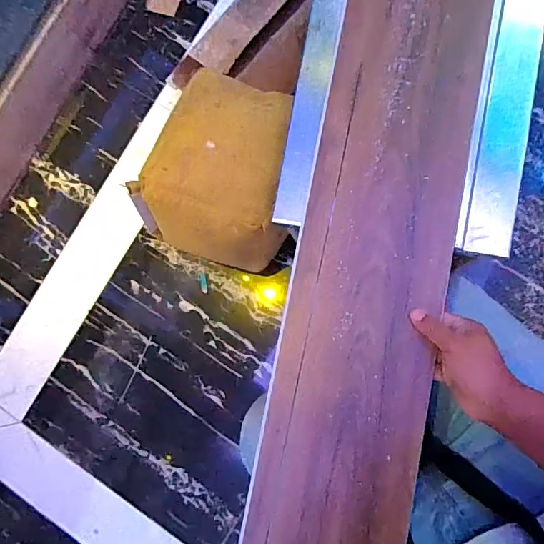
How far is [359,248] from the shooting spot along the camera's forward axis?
52.0cm

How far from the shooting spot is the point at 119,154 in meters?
0.883

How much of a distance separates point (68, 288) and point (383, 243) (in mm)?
655

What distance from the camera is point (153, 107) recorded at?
0.874 meters

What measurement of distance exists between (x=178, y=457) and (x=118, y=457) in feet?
0.390

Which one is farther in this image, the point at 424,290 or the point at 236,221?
the point at 236,221

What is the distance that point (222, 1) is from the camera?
33.94 inches

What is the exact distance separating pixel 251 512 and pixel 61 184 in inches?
28.70

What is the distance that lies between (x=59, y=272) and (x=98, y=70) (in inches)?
16.33

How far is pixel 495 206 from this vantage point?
0.510 meters

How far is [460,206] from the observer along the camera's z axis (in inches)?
20.30

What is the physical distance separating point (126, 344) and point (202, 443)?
0.240 metres

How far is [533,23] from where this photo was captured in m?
0.522

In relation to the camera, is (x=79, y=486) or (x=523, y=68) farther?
(x=79, y=486)

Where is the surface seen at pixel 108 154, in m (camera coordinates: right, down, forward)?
(-0.321, -0.231, 0.884)

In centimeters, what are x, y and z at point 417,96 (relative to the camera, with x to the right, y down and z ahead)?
(18.0, -21.6, 53.2)

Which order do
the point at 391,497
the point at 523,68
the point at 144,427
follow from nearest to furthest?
the point at 391,497
the point at 523,68
the point at 144,427

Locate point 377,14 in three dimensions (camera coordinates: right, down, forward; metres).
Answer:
(0.133, -0.322, 0.548)

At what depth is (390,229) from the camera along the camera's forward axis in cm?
51.6

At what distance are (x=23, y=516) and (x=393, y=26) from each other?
1072mm

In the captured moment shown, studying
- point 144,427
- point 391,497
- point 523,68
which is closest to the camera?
point 391,497

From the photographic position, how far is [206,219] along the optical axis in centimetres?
60.5

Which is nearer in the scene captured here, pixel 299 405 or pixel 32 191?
pixel 299 405
